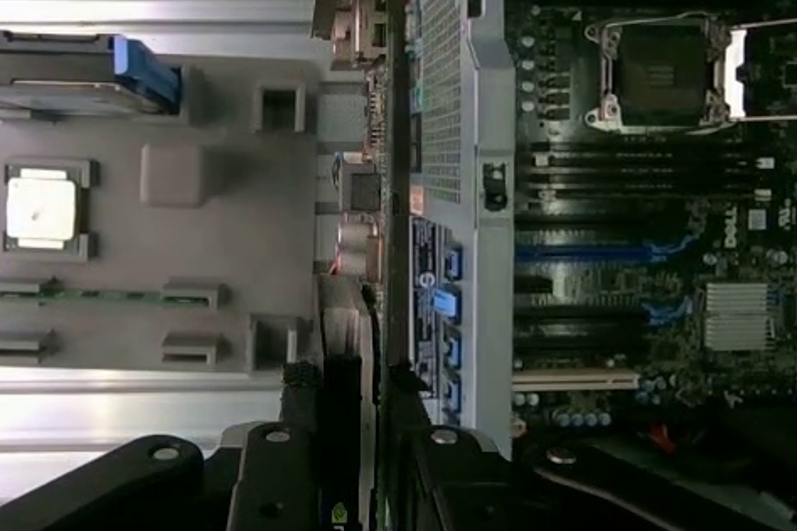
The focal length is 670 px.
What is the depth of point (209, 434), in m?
0.448
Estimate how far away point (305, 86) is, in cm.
43.9
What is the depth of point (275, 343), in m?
0.419
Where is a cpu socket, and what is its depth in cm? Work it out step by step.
Pixel: (663, 64)
Opposite edges: (600, 73), (723, 73)
Apparent size = 723 − 600 = 123 px
Real size ≈ 8.1 cm
Depth = focal length × real size ÷ apparent size = 670 × 8.1 ÷ 123 = 44.1 cm
